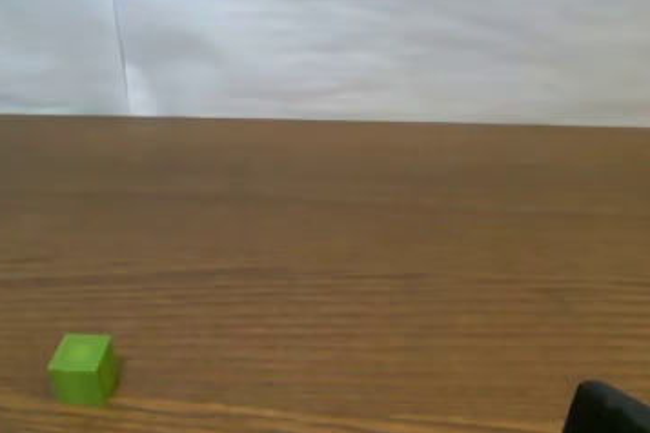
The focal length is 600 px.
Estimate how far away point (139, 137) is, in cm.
60.3
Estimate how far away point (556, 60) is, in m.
0.568
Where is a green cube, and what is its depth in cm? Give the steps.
Pixel: (84, 364)
Edges: (48, 368), (117, 372)
Apparent size = sqrt((117 - 48)^2 + (372 - 368)^2) = 69 px
Real size: about 3.5 cm
Distance = focal length * real size / apparent size = 600 * 3.5 / 69 = 30.4 cm
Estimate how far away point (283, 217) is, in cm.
47.1
